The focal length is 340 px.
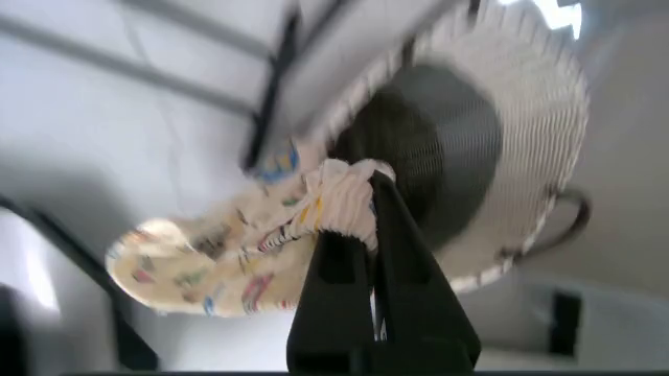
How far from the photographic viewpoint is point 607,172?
36.35 inches

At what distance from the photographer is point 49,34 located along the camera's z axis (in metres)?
0.616

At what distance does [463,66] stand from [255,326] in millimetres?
683

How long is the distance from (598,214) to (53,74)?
1314 millimetres

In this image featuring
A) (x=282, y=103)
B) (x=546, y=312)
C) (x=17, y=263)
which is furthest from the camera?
(x=546, y=312)

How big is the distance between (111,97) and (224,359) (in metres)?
0.592

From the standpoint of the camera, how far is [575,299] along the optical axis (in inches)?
43.39

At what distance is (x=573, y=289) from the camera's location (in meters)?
0.951

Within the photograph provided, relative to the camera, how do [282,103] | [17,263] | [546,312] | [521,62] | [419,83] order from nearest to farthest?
[17,263]
[521,62]
[419,83]
[282,103]
[546,312]

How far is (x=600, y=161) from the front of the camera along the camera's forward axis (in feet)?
3.093

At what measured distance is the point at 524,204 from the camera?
52.1 cm

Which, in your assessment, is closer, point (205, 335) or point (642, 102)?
point (205, 335)

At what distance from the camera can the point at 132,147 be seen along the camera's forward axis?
0.672 meters

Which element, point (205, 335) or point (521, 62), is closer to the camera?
point (521, 62)

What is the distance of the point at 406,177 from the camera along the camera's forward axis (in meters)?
0.846

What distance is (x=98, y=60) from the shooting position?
25.46 inches

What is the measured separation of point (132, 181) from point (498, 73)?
0.714 meters

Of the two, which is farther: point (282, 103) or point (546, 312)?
point (546, 312)

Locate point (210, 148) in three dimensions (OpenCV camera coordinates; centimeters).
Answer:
(-26.4, -7.9, 73.0)

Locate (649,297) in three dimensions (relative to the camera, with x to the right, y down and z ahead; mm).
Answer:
(768, 273, 816)

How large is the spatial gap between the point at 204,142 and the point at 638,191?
1.074 meters

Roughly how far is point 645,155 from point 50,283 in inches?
49.71

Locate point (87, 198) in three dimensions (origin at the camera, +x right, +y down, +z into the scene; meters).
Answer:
(-0.472, 0.026, 0.643)
